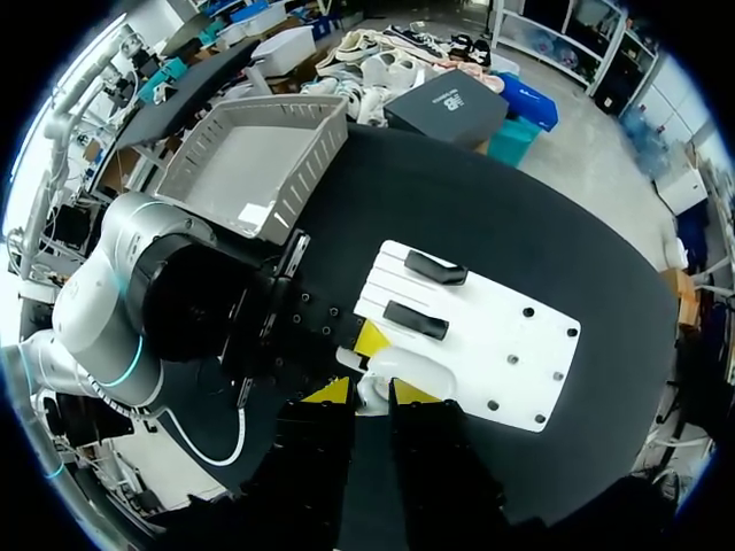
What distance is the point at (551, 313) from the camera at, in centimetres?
Roughly 25 centimetres
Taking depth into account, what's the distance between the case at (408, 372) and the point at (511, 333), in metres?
Roughly 0.21 metres
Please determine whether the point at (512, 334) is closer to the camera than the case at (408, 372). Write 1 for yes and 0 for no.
0
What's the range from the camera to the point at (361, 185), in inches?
Roughly 13 inches
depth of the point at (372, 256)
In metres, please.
Roughly 0.30 metres
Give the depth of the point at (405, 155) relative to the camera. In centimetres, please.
Roughly 32 centimetres
